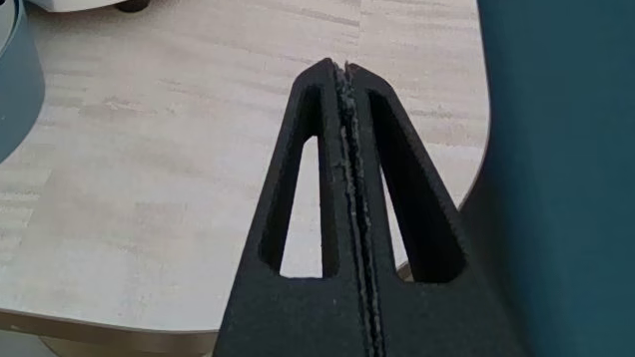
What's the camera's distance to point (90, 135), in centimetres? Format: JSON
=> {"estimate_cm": 29.1}
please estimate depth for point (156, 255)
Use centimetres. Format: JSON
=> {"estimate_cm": 25.9}
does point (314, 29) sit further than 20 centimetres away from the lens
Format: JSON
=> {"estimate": true}
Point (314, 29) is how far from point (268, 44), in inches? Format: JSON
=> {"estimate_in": 1.1}
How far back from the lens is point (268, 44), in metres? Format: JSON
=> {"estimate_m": 0.339}
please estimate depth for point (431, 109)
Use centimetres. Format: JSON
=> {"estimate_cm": 32.2}
